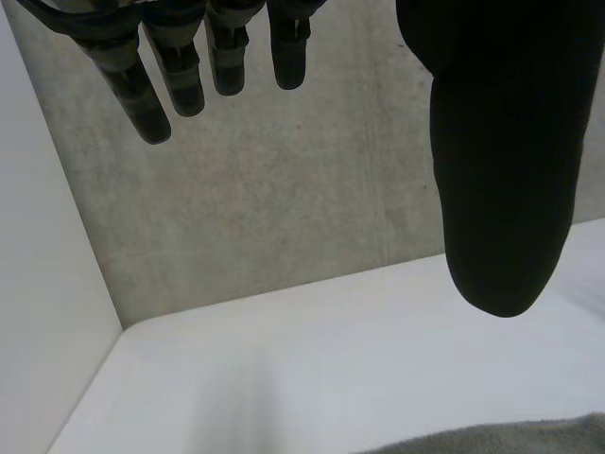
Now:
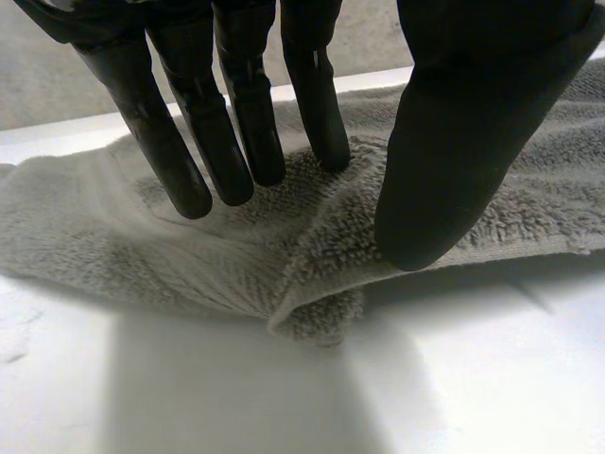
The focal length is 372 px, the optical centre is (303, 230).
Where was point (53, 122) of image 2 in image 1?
[193, 308]
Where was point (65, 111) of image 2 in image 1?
[203, 299]
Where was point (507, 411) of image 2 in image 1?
out of view
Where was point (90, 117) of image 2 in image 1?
[222, 305]
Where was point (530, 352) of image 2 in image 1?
out of view
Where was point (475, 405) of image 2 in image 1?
out of view
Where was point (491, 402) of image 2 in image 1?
out of view
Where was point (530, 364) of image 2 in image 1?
out of view
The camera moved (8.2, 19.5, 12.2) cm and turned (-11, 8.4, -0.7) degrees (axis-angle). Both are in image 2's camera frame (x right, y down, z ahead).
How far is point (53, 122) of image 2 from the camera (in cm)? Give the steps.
Same point in image 1: (193, 308)
Lens distortion: small
Corrected for the turn = (193, 308) rotated by (11, -8.4, 0.7) degrees = (133, 236)
Disparity in y = 236 - 122 = 114 px
Pixels from centre = 236 - 230 = 6 px
Depth = (focal length * move down - pixels from centre * move ahead) / disparity = (372 * 19.5 - 6 * 12.2) / 114 = (7254 - 73.2) / 114 = 7180.8 / 114 = 63.0 cm
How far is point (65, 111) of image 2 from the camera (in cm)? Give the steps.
Same point in image 1: (203, 299)
Lens distortion: small
Corrected for the turn = (203, 299) rotated by (11, -8.4, 0.7) degrees = (143, 227)
Disparity in y = 227 - 111 = 116 px
Pixels from centre = 227 - 230 = -3 px
Depth = (focal length * move down - pixels from centre * move ahead) / disparity = (372 * 19.5 - (-3) * 12.2) / 116 = (7254 - (-36.6)) / 116 = 7290.6 / 116 = 62.9 cm
